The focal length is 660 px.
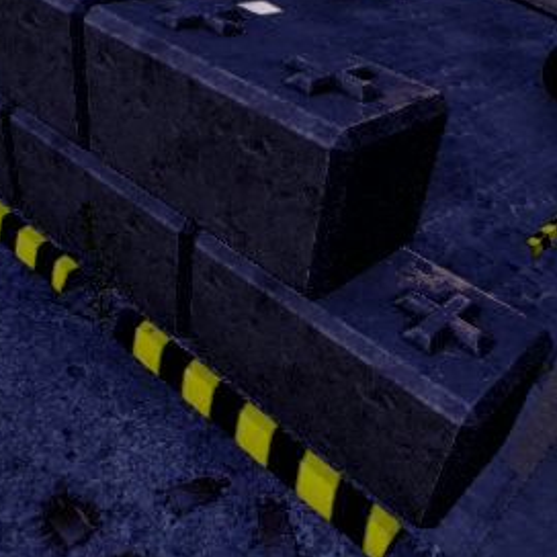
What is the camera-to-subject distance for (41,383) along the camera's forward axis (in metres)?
4.03

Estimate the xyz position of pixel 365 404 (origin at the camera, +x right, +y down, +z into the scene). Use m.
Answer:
(0.47, 0.66, 3.43)

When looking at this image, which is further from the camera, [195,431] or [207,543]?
[195,431]

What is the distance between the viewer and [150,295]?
454cm

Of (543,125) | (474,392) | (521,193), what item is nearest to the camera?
(474,392)

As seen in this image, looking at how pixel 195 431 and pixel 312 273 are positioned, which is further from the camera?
pixel 195 431

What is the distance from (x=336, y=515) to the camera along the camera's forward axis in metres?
3.44

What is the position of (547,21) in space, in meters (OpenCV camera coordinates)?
(6.42, -6.10, 14.96)

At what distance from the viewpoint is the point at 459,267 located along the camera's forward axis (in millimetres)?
6908

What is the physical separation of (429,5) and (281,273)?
41.7ft

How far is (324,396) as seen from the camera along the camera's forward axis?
3646mm

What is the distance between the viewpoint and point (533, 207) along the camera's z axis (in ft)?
26.7

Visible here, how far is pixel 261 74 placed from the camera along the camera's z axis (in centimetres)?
330

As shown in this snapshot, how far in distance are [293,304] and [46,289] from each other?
204 centimetres

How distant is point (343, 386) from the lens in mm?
3500

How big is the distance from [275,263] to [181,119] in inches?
36.4

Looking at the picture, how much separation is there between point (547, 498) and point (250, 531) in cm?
152

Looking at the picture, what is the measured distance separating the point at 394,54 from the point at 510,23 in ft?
15.0

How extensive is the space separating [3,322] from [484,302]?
3.04 meters

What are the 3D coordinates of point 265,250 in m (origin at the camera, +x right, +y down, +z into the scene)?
(-0.06, -0.15, 3.51)

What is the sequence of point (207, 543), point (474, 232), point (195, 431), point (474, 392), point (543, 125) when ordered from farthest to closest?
point (543, 125) > point (474, 232) > point (195, 431) > point (207, 543) > point (474, 392)

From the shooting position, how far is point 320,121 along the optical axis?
9.73 ft

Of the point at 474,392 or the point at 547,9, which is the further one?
the point at 547,9
